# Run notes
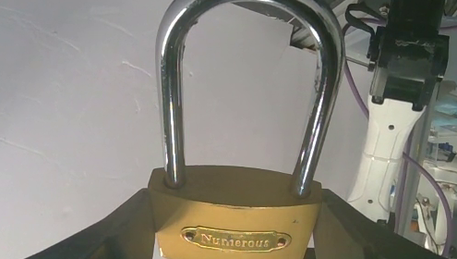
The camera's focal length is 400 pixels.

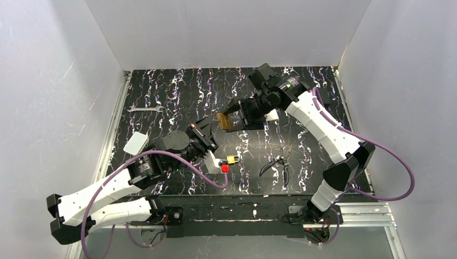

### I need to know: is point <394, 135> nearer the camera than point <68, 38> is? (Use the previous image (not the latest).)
Yep.

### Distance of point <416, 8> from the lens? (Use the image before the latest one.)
Roughly 0.461 m from the viewpoint.

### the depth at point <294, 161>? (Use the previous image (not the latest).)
It's about 0.780 m away.

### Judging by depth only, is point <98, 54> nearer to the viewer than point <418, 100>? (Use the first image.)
Nope.

